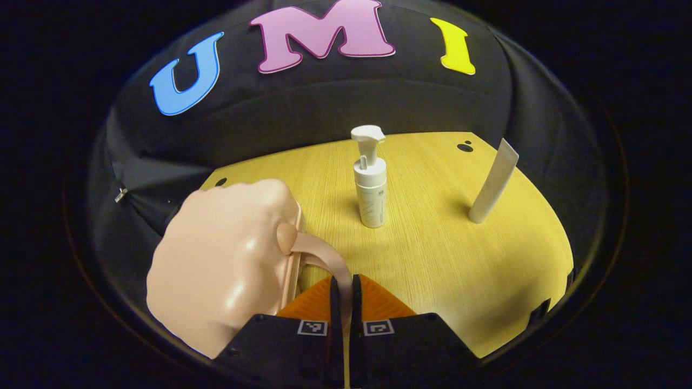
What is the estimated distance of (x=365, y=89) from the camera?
0.39m

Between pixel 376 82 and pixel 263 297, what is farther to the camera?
pixel 376 82

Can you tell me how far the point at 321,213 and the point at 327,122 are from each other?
32.5 centimetres

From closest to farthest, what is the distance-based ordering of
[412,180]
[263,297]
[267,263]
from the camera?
[263,297] → [267,263] → [412,180]

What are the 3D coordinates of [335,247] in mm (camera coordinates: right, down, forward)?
(-23, 92, 277)

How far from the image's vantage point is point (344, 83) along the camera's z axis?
0.37 metres

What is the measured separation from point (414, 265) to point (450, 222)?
0.11m

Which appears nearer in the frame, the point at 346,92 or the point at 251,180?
the point at 346,92

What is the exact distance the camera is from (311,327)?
61 millimetres

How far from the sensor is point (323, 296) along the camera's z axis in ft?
0.34

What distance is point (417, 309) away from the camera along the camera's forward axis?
17.4 centimetres

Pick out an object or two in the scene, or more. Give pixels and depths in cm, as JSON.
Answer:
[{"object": "suitcase", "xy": [221, 270], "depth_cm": 11.5}]

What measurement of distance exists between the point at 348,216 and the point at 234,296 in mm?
251

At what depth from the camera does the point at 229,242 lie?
0.450 ft

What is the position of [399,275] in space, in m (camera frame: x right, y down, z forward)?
(0.071, 0.126, 0.224)

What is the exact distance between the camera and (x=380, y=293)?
109mm

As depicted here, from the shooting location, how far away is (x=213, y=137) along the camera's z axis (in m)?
0.43

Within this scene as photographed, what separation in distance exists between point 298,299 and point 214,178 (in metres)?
0.71
